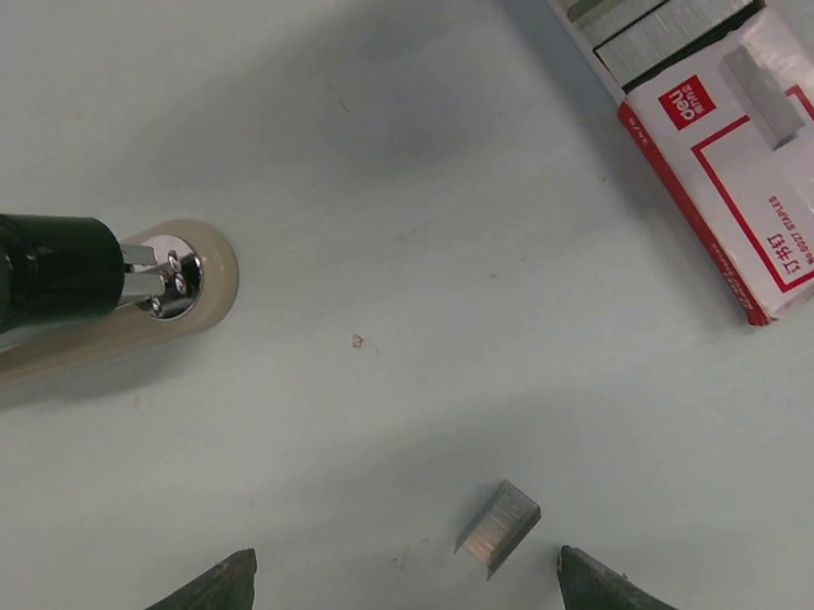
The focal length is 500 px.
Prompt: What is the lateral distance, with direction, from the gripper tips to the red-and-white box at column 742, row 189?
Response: right: 8.5 cm

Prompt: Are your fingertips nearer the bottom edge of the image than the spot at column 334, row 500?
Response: no

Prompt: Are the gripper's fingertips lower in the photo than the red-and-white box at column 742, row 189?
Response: yes

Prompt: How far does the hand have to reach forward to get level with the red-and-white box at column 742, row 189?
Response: 1.9 cm

